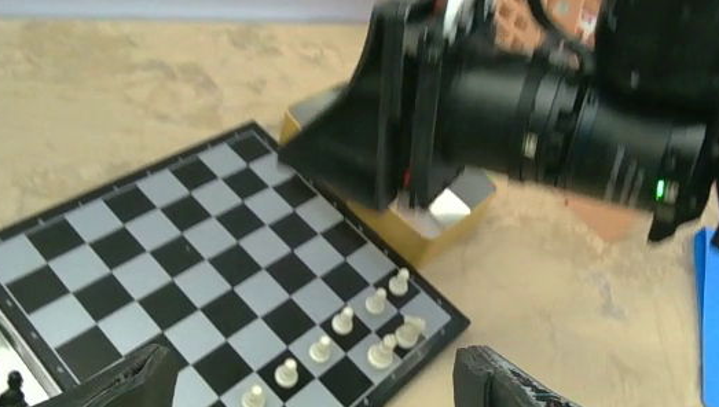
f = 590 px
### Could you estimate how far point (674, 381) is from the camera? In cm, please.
Point (674, 381) sits about 52.8 cm away.

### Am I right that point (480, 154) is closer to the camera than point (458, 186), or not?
Yes.

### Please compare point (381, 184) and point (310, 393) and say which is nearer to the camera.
Point (381, 184), I think.

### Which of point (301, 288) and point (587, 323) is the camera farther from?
Point (587, 323) is the more distant one.

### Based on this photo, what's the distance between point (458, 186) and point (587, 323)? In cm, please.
The distance is about 17.9 cm.

